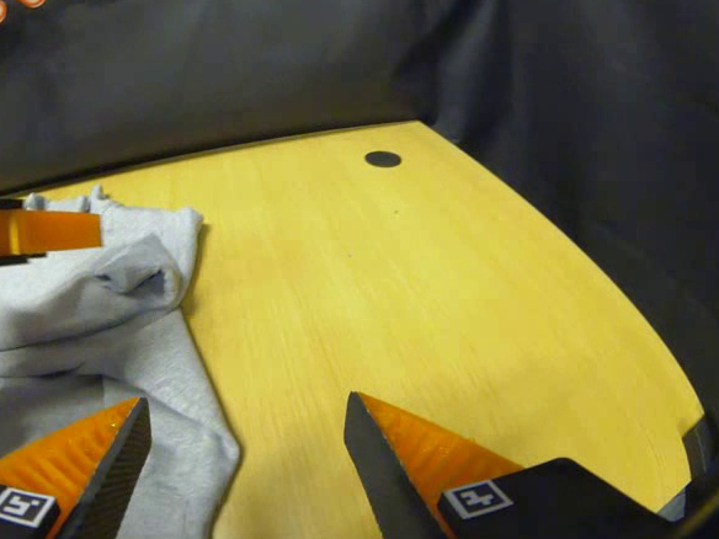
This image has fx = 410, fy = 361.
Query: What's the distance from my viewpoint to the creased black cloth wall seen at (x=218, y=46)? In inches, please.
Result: About 18.2in
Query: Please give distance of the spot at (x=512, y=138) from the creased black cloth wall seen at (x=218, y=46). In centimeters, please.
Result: About 67.9cm
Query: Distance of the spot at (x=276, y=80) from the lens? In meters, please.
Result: About 0.537m
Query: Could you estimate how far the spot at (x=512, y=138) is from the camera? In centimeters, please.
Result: About 84.0cm
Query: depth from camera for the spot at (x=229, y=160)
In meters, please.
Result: About 0.554m
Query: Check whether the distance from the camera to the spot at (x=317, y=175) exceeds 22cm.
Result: Yes
